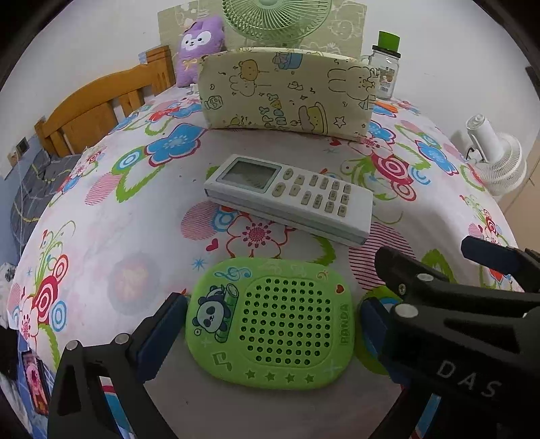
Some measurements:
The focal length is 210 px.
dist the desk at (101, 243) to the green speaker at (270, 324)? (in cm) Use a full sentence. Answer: The segment joining the desk at (101, 243) and the green speaker at (270, 324) has a length of 15.7 cm.
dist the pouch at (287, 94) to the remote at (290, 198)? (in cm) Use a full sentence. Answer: The segment joining the pouch at (287, 94) and the remote at (290, 198) has a length of 13.3 cm.
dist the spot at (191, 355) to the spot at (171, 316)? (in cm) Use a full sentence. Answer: The segment joining the spot at (191, 355) and the spot at (171, 316) has a length of 2.7 cm.
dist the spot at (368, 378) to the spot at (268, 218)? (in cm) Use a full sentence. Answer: The segment joining the spot at (368, 378) and the spot at (268, 218) has a length of 12.3 cm.
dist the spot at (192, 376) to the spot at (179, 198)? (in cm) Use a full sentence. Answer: The segment joining the spot at (192, 376) and the spot at (179, 198) has a length of 13.6 cm.
